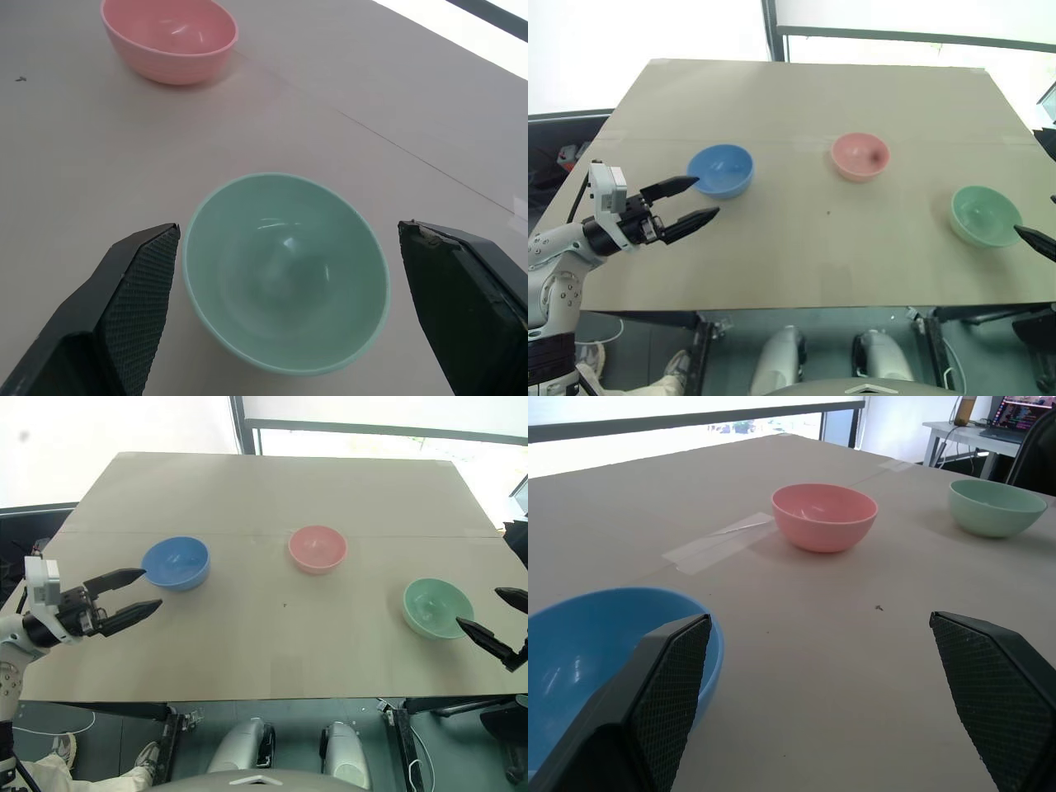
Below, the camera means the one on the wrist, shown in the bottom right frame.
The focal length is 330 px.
point column 679, row 706 depth: 77 mm
measured depth of point column 999, row 634: 74 mm
sensor-to-point column 729, row 544 distance: 414 mm
point column 748, row 529 range from camera: 447 mm
depth reading for point column 608, row 569: 357 mm
how much farther point column 724, row 545 is than point column 1053, row 685: 350 mm
